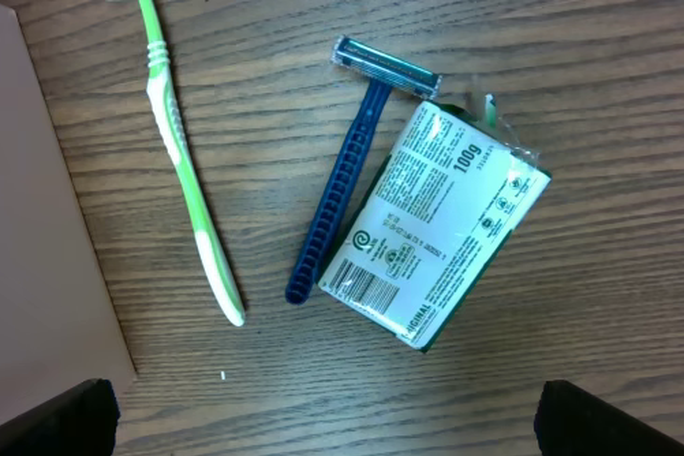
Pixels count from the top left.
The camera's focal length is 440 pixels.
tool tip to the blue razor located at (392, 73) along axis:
112mm
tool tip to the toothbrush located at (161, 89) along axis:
127mm
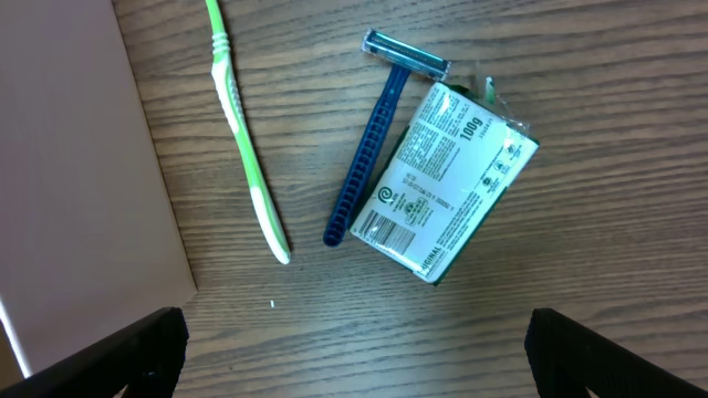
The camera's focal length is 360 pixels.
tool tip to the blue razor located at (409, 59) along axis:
112mm
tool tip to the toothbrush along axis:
128mm
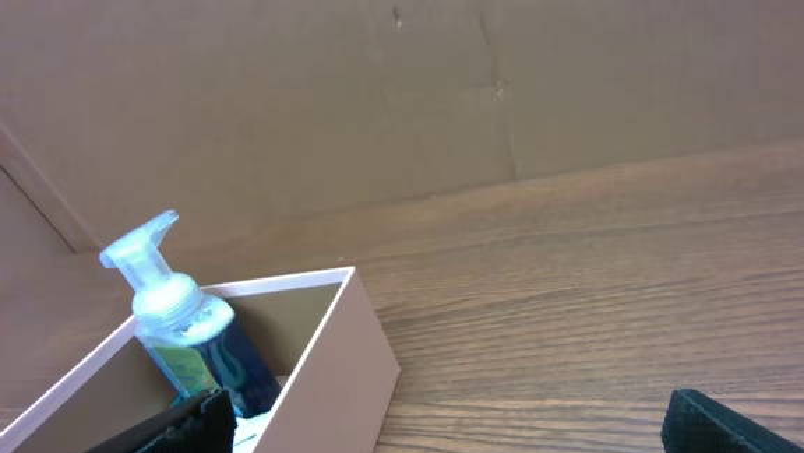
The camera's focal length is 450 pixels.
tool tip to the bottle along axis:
182mm
